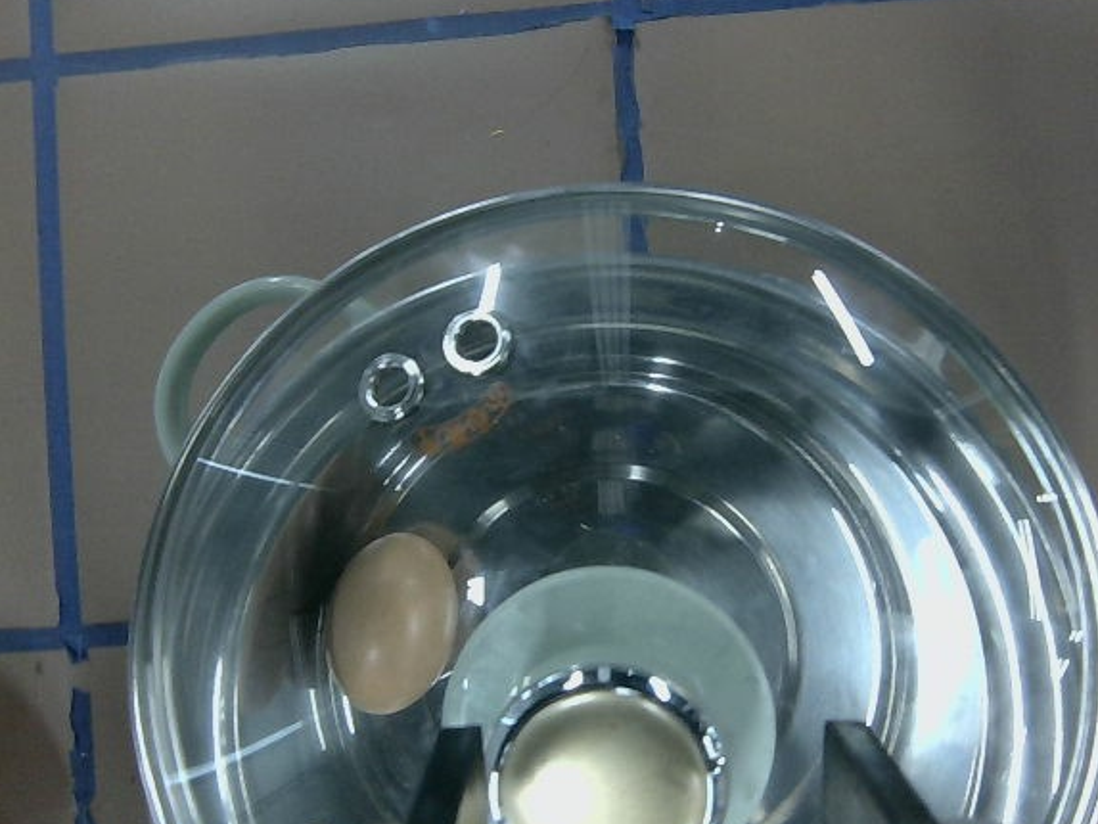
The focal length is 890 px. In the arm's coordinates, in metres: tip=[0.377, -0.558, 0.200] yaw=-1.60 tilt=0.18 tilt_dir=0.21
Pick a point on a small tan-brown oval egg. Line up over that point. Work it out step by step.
Small tan-brown oval egg: pixel (391, 621)
Where the gripper would land: (651, 773)
Gap right in the picture ≈ -0.079 m
Gap up in the picture ≈ 0.015 m
Picture right, in the arm's axes = (cos(yaw), sin(yaw)) = (cos(-1.60), sin(-1.60)) = (-0.029, -1.000)
Picture up, in the arm's axes = (-sin(yaw), cos(yaw)) = (1.000, -0.029)
Move = gap right * picture right + gap up * picture up = -0.079 * (-0.029, -1.000) + 0.015 * (1.000, -0.029) = (0.017, 0.079) m
Goal = tip + move = (0.377, -0.558) + (0.017, 0.079) = (0.394, -0.479) m
Distance to move = sqrt(0.017^2 + 0.079^2) = 0.081 m
Already lined up (within 0.02 m)? 0.081 >= 0.02, so no
